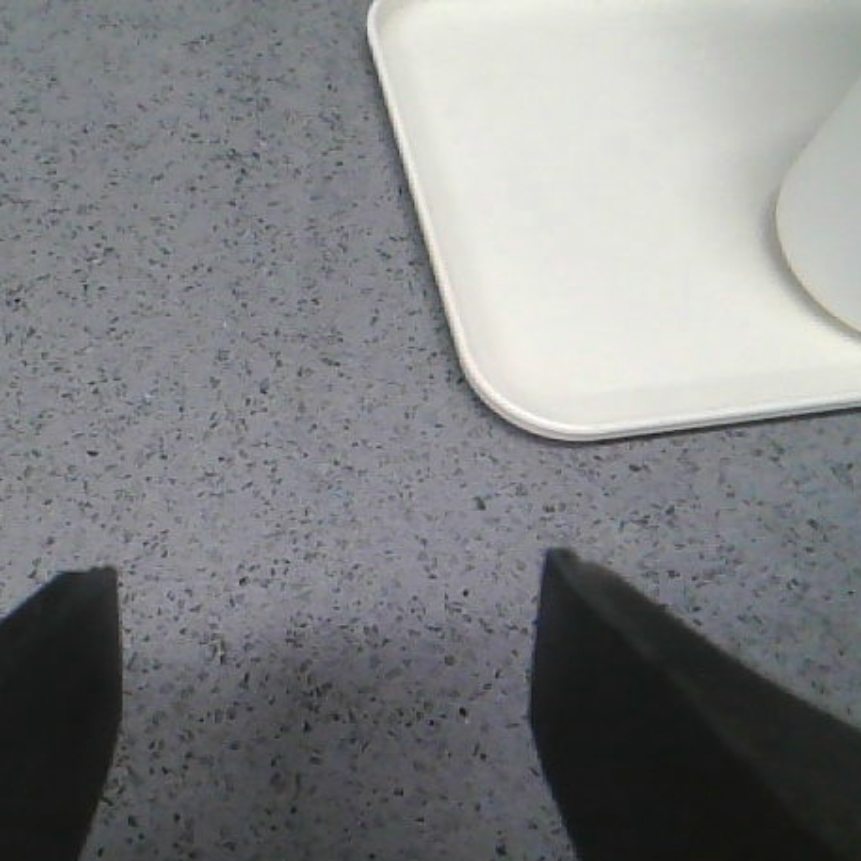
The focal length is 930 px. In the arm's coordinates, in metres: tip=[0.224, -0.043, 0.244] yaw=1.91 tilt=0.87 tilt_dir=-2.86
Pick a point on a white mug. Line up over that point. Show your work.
White mug: at (852, 208)
Going straight down, the gripper lands at: (266, 802)
Error right in the picture ~ 0.153 m
Error up in the picture ~ 0.155 m
Picture right, in the arm's axes = (cos(yaw), sin(yaw)) = (cos(1.91), sin(1.91)) = (-0.333, 0.943)
Picture up, in the arm's axes = (-sin(yaw), cos(yaw)) = (-0.943, -0.333)
Move = error right * picture right + error up * picture up = 0.153 * (-0.333, 0.943) + 0.155 * (-0.943, -0.333) = (-0.197, 0.093) m
Goal = tip + move = (0.224, -0.043) + (-0.197, 0.093) = (0.027, 0.050) m
Distance to move = sqrt((-0.197)**2 + 0.093**2) = 0.218 m
Lined up before moving (within 0.02 m)? 0.218 >= 0.02, so no
